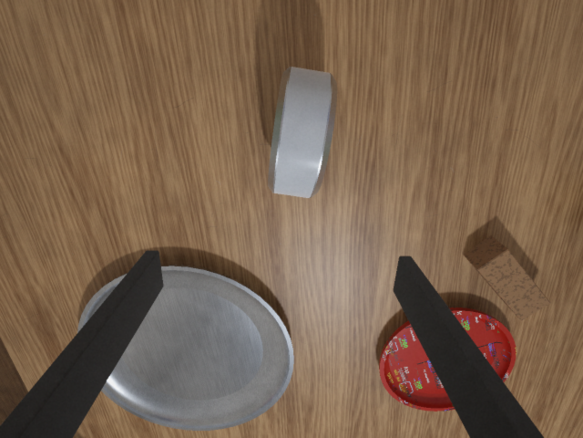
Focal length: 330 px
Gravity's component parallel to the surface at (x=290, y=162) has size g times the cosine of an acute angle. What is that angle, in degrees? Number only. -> 75
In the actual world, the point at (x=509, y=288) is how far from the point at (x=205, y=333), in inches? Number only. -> 12
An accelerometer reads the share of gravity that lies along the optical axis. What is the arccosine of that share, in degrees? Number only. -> 23
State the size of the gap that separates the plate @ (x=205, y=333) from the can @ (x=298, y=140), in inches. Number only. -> 4
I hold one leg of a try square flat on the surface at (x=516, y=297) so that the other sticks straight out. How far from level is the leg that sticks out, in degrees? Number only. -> 90
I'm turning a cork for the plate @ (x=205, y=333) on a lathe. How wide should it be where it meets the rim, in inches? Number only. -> 9
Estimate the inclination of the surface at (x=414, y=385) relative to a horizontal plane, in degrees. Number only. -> 1
